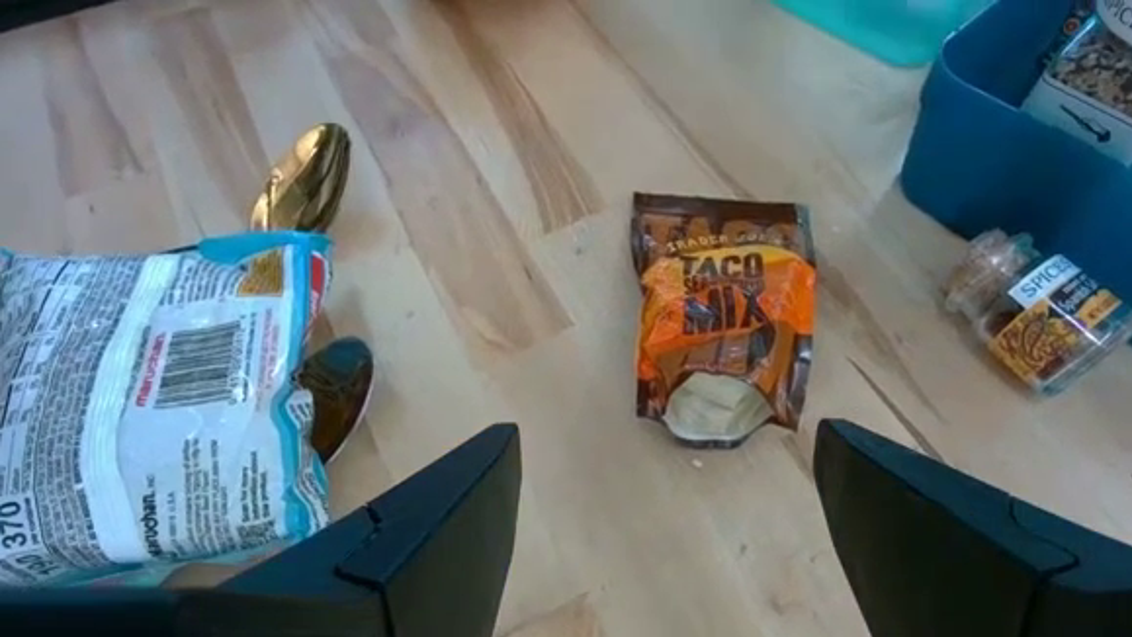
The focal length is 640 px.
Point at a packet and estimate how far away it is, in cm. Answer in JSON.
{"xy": [724, 251], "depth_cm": 27.1}
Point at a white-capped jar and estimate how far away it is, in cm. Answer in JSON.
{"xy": [1131, 67], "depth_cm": 20.1}
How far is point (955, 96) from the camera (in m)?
0.239
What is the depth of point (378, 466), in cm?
23.1
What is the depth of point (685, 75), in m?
0.335
